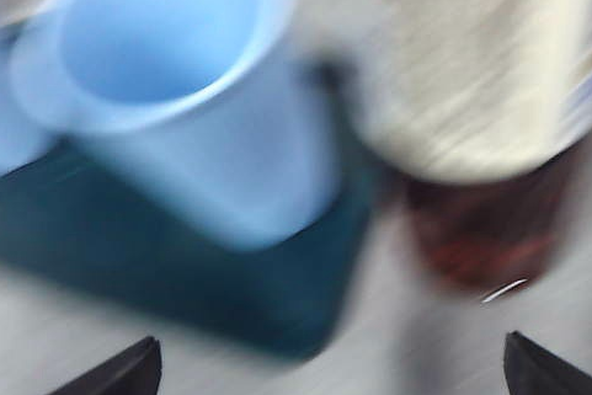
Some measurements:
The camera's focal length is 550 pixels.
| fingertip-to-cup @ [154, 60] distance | 15.1 centimetres |
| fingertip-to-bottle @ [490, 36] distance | 7.2 centimetres |
